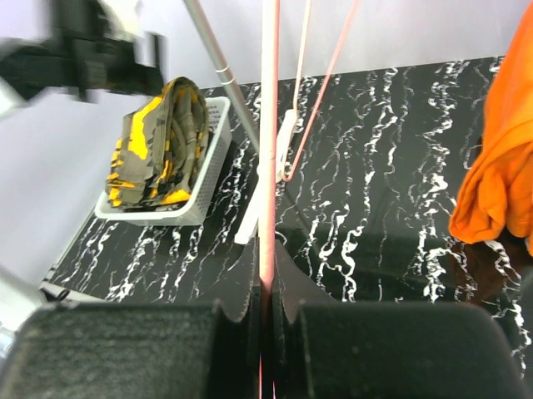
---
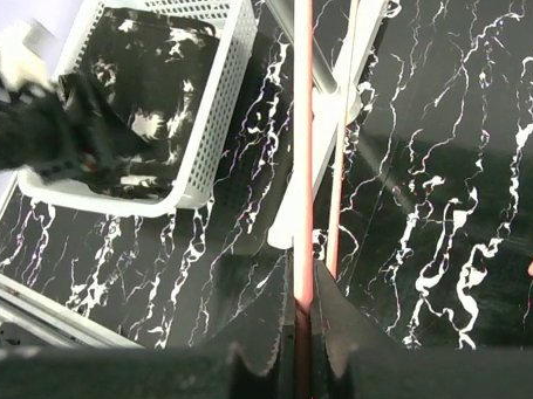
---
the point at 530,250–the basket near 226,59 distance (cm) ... 37.6
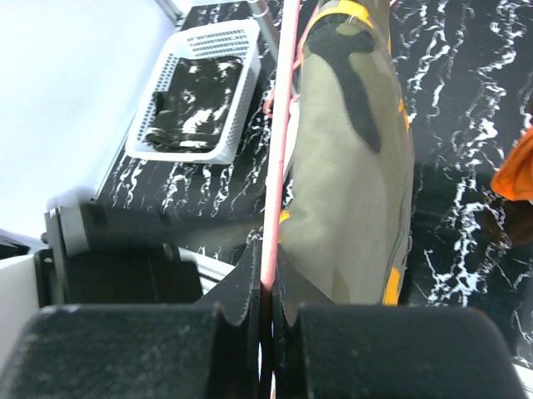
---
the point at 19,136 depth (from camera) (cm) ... 75.9
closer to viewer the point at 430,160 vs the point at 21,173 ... point at 430,160
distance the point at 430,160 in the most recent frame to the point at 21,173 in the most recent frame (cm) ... 90.5
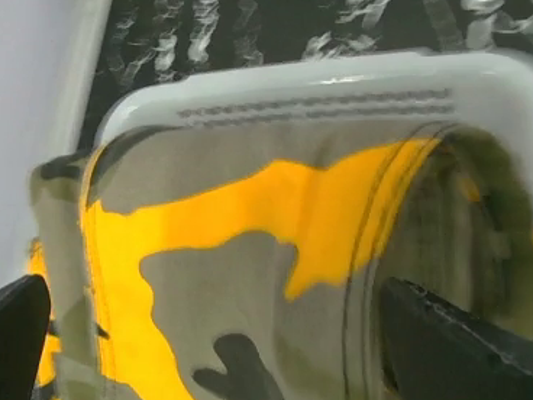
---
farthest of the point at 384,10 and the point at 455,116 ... point at 384,10
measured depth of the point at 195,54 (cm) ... 48.1
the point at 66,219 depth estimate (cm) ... 29.3
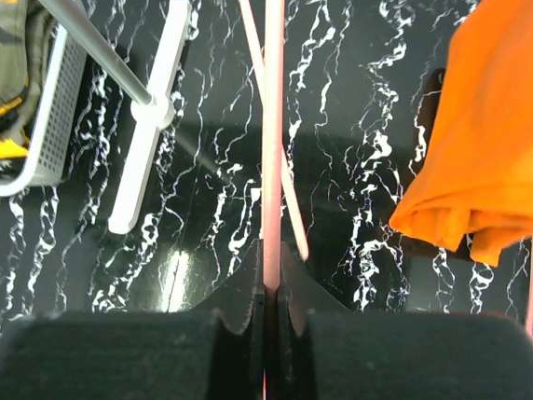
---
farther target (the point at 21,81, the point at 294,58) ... point at 294,58
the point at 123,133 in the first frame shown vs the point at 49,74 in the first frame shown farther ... point at 123,133 in the first frame shown
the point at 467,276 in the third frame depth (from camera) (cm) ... 47.8
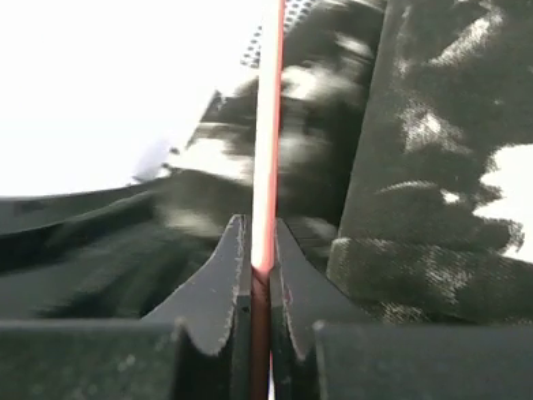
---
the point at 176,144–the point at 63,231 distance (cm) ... 73.5
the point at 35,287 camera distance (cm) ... 19.3
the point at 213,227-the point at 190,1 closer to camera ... point at 213,227
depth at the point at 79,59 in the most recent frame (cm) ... 80.7
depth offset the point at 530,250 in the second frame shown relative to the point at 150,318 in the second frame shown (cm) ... -16.9
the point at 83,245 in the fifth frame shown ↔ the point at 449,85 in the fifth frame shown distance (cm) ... 54.7
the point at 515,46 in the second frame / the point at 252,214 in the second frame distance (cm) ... 35.5
